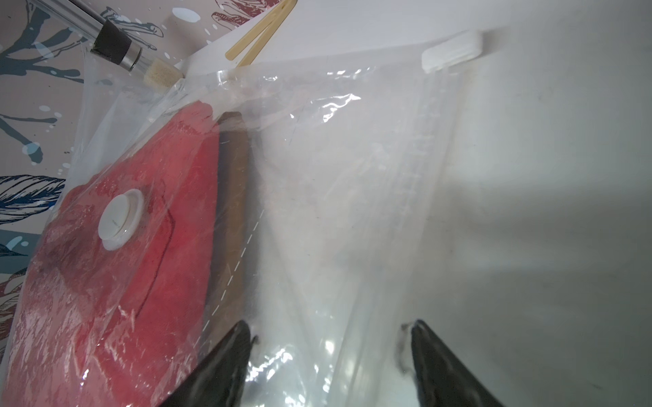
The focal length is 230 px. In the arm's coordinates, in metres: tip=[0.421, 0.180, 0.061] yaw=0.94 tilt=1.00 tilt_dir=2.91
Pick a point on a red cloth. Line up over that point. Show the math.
Red cloth: at (109, 321)
Where the gripper would land: (371, 326)
Error right in the picture ≈ -0.176 m
Error up in the picture ≈ 0.000 m
Picture right, in the arm's axes = (cos(yaw), sin(yaw)) = (cos(0.94), sin(0.94)) = (0.590, 0.808)
Picture up, in the arm's axes = (-sin(yaw), cos(yaw)) = (-0.808, 0.590)
Move = error right * picture right + error up * picture up = -0.176 * (0.590, 0.808) + 0.000 * (-0.808, 0.590) = (-0.104, -0.142) m
Target = tip + move = (0.421, 0.180) + (-0.104, -0.142) = (0.317, 0.038) m
Distance to move = sqrt((-0.104)^2 + (-0.142)^2) = 0.176 m
Lined up already (within 0.02 m)? 0.176 >= 0.02, so no
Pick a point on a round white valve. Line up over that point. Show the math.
Round white valve: at (123, 211)
Where the gripper would land: (371, 326)
Error right in the picture ≈ -0.194 m
Error up in the picture ≈ 0.081 m
Picture right, in the arm's axes = (cos(yaw), sin(yaw)) = (cos(0.94), sin(0.94)) = (0.590, 0.808)
Picture up, in the arm's axes = (-sin(yaw), cos(yaw)) = (-0.808, 0.590)
Move = error right * picture right + error up * picture up = -0.194 * (0.590, 0.808) + 0.081 * (-0.808, 0.590) = (-0.180, -0.109) m
Target = tip + move = (0.421, 0.180) + (-0.180, -0.109) = (0.241, 0.071) m
Distance to move = sqrt((-0.180)^2 + (-0.109)^2) = 0.210 m
Lined up already (within 0.02 m)? 0.210 >= 0.02, so no
